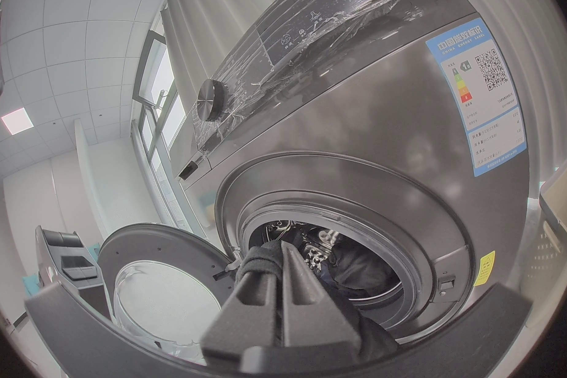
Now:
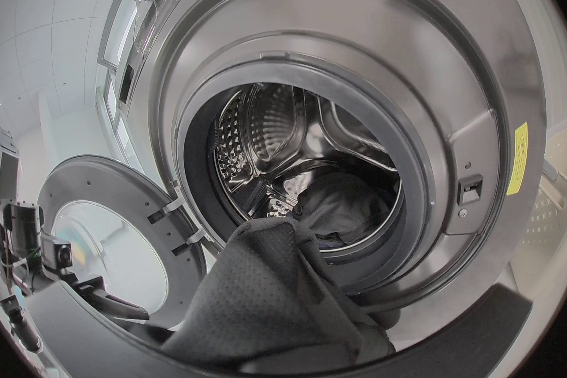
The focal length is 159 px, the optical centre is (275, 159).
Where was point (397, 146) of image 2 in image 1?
[399, 267]
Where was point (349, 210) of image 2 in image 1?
[374, 269]
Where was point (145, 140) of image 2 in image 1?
[207, 213]
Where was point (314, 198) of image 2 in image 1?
[347, 257]
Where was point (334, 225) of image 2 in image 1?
[361, 283]
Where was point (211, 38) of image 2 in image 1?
[277, 179]
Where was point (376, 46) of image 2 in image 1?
[395, 217]
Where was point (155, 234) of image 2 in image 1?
[217, 287]
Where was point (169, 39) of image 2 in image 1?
[237, 165]
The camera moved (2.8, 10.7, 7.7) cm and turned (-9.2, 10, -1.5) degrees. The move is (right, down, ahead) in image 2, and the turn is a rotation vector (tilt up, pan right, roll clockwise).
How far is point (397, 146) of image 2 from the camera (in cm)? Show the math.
Match in image 1: (399, 267)
Lens distortion: too large to triangulate
Depth by eye ≈ 8.9 cm
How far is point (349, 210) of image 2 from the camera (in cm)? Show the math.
Match in image 1: (374, 269)
Lens distortion: too large to triangulate
Depth by eye ≈ 25.2 cm
